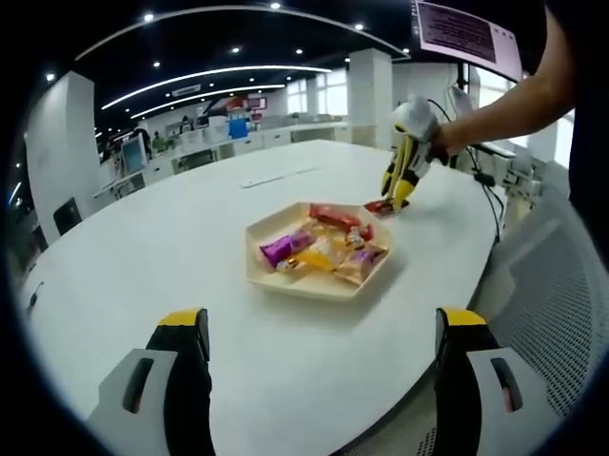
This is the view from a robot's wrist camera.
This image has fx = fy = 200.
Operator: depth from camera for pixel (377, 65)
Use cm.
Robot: about 305.6 centimeters
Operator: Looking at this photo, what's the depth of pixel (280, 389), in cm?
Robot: about 13.2 centimeters
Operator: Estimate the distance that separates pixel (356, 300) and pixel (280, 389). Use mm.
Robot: about 130 millimeters
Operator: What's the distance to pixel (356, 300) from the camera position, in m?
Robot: about 0.218 meters
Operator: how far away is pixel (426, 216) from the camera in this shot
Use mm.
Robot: about 376 millimeters
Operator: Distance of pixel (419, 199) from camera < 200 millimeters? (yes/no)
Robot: no
